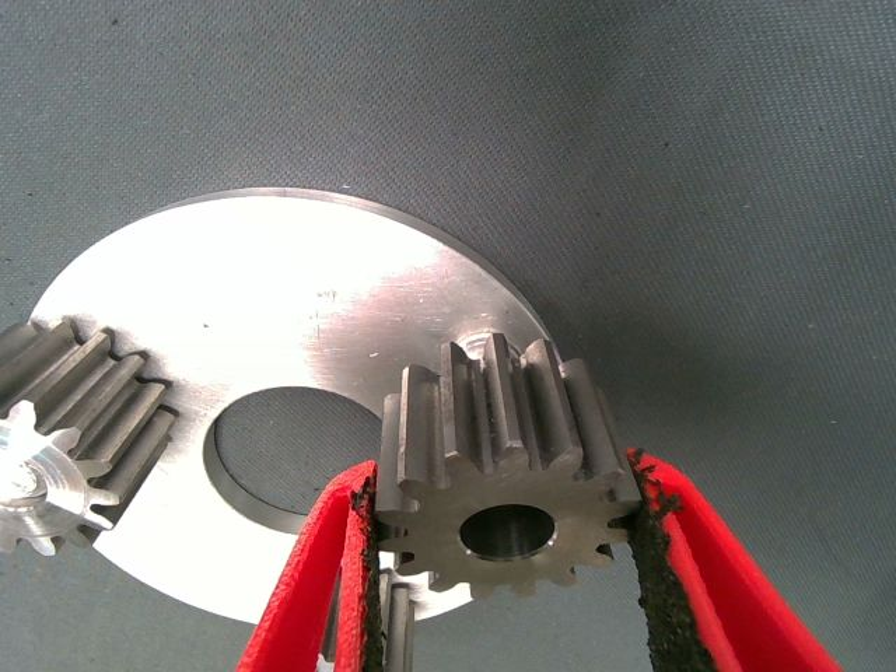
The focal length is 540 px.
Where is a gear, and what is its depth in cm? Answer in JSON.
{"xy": [508, 489], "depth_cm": 7.9}
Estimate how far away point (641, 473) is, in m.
0.08
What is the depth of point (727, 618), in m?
0.07
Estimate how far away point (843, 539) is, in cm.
16.2
